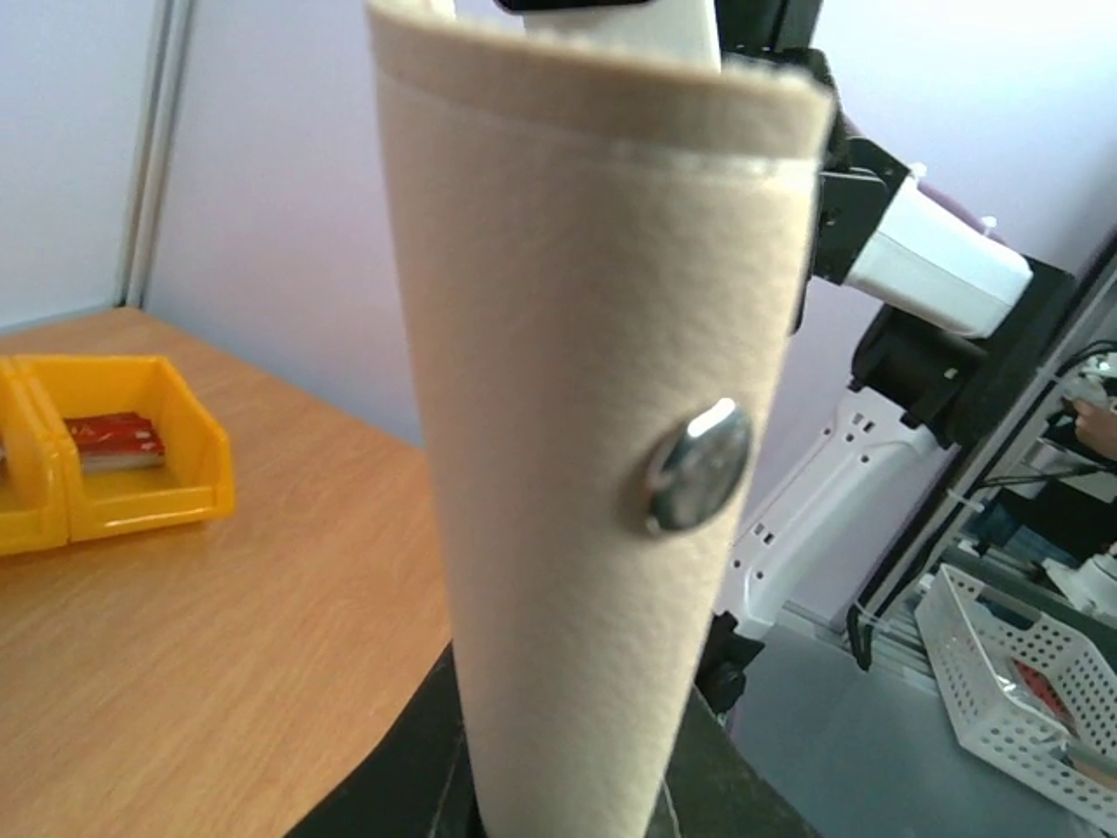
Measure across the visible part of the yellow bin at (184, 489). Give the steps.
Physical size ≈ 11.9 cm
Opposite edges: (57, 447), (213, 419)
Size in pixels = √((213 − 57)² + (447 − 419)²) = 158 px
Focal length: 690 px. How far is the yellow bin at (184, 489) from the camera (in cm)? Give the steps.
Distance from the camera = focal length × physical size / size in pixels = 690 × 11.9 / 158 = 52.0 cm
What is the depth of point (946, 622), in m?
0.852
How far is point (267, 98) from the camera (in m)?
0.773
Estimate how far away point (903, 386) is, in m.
0.467
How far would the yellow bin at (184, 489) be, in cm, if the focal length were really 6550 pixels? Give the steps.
Distance from the camera = focal length × physical size / size in pixels = 6550 × 11.9 / 158 = 493.3 cm
